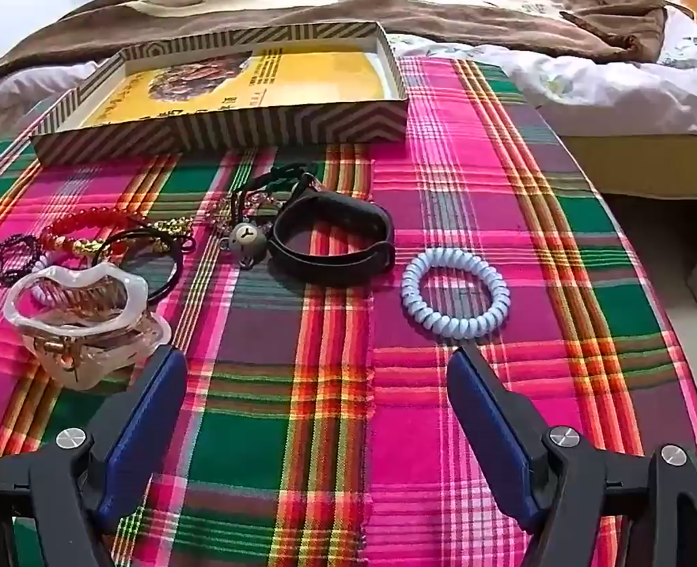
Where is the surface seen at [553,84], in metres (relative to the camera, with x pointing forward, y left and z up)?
(0.576, -0.349, 0.317)

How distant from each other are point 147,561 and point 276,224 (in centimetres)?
17.5

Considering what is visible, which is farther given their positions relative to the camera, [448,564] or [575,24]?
[575,24]

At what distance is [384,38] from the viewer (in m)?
0.381

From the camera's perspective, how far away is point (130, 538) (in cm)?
12.4

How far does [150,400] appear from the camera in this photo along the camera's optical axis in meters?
0.085

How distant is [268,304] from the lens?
7.96 inches

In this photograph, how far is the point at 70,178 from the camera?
0.924ft

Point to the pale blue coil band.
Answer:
[456,293]

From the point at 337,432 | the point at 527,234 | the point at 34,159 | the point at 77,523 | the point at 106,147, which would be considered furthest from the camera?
the point at 34,159

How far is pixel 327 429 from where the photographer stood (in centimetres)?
16.0

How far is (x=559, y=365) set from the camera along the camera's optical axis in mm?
176

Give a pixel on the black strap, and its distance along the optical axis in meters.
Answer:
(334,234), 0.235 meters

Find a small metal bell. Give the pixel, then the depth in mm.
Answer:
(247,238), 215 mm

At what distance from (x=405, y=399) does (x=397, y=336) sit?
0.105 ft

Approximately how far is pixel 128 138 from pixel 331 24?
0.281m

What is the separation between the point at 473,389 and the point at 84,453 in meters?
0.089

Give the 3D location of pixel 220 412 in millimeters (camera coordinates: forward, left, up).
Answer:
(164, 52, -55)

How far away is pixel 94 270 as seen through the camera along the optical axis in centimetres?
16.8

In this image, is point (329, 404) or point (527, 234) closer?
point (329, 404)
